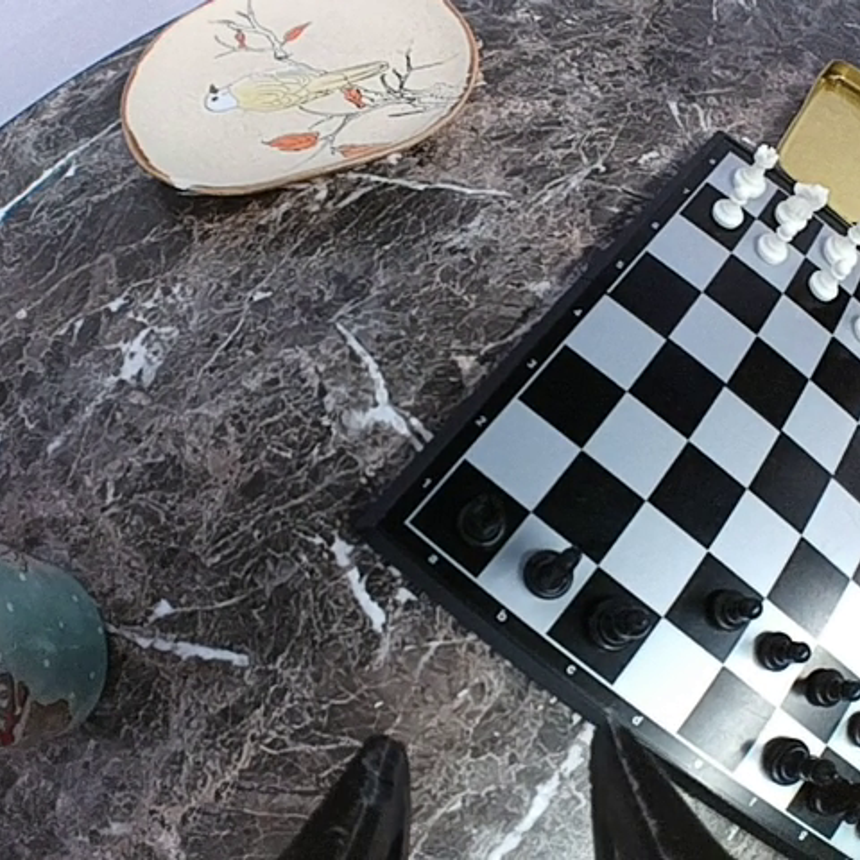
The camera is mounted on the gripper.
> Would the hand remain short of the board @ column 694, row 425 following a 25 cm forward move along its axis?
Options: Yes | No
No
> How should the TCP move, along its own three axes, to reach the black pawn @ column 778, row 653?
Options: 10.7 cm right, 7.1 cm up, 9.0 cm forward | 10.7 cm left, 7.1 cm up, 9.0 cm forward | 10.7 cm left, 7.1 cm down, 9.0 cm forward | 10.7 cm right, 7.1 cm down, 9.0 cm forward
10.7 cm right, 7.1 cm down, 9.0 cm forward
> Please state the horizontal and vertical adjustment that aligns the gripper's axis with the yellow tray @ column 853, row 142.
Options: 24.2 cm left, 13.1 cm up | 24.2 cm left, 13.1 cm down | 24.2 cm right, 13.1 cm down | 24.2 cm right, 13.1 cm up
24.2 cm right, 13.1 cm up
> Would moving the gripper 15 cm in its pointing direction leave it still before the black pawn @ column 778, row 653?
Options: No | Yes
No
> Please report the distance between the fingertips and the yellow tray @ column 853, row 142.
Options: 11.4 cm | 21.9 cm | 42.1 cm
42.1 cm
